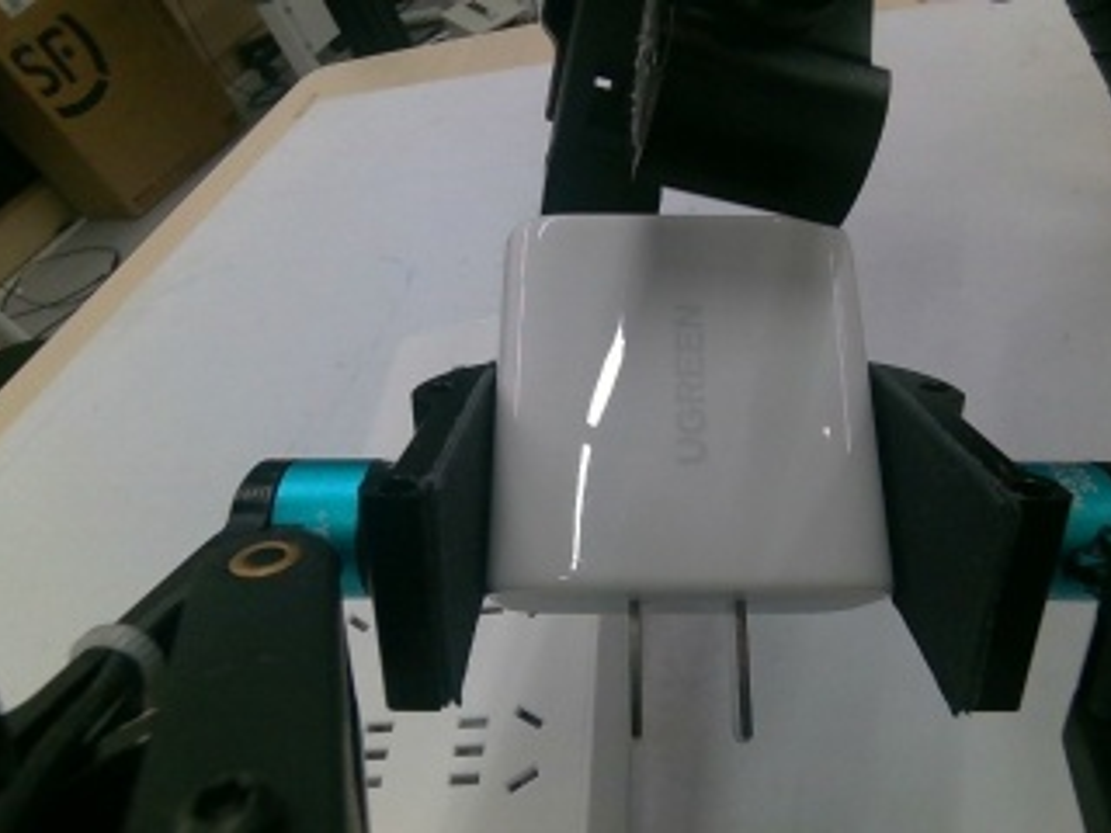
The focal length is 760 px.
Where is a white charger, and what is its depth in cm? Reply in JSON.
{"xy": [689, 480], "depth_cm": 8.2}
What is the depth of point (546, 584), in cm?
8.1
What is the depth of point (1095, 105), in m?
0.31
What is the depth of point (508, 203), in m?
0.39
